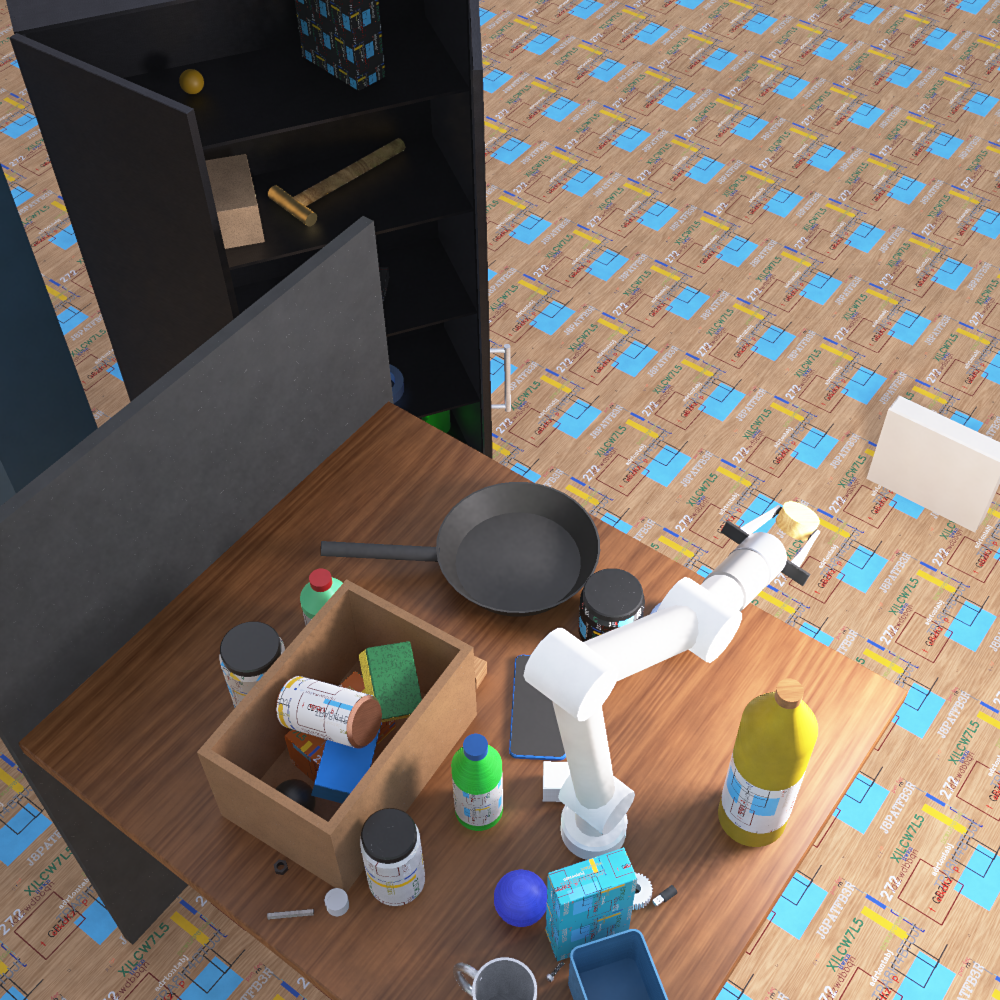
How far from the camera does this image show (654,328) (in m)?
3.312

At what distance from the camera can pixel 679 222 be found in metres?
3.569

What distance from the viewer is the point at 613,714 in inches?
71.15

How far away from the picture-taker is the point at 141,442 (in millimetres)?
1707

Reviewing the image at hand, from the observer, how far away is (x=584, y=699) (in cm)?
127.2

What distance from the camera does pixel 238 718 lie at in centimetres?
161.9

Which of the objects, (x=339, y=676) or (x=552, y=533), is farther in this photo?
(x=552, y=533)

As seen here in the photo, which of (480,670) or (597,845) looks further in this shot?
(480,670)

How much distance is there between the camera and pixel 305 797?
5.504ft

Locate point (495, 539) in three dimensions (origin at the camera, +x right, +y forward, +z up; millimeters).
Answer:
(-7, 1993, -59)

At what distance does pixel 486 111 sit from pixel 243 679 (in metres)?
2.609

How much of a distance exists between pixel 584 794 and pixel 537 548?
1.677 ft

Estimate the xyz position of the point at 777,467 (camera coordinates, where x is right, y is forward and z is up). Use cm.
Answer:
(63.2, 302.0, 7.4)

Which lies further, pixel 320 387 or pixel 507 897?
pixel 320 387

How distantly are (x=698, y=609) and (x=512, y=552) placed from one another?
2.030ft

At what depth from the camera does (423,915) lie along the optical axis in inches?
64.29

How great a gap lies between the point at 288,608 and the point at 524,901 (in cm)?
57.9
